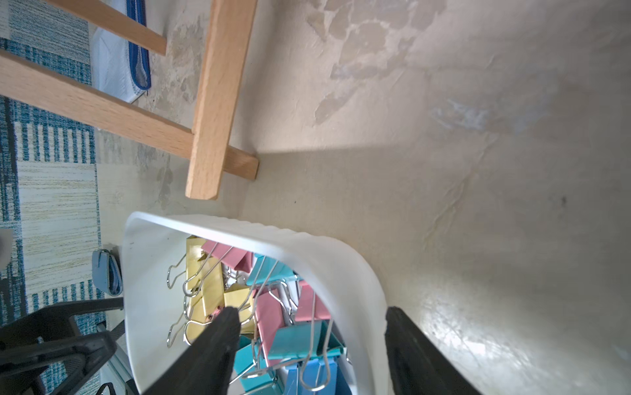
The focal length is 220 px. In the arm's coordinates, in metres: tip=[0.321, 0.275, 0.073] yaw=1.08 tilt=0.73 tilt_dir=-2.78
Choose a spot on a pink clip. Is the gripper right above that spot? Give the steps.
Pink clip: at (237, 258)
Spot straight below the gripper: (365, 278)
Error right in the image ≈ -0.098 m
Error up in the image ≈ 0.002 m
Image right, in the arm's axes = (cos(yaw), sin(yaw)) = (cos(1.08), sin(1.08)) = (0.471, 0.882)
Image up, in the arm's axes = (-sin(yaw), cos(yaw)) = (-0.882, 0.471)
Move = error right × image right + error up × image up = -0.098 × (0.471, 0.882) + 0.002 × (-0.882, 0.471) = (-0.048, -0.085) m
New position = tip + move = (0.321, 0.275) + (-0.048, -0.085) = (0.273, 0.190) m
Length of the move = √((-0.048)² + (-0.085)²) = 0.098 m
Lined up (within 0.02 m)? 0.098 ≥ 0.02, so no
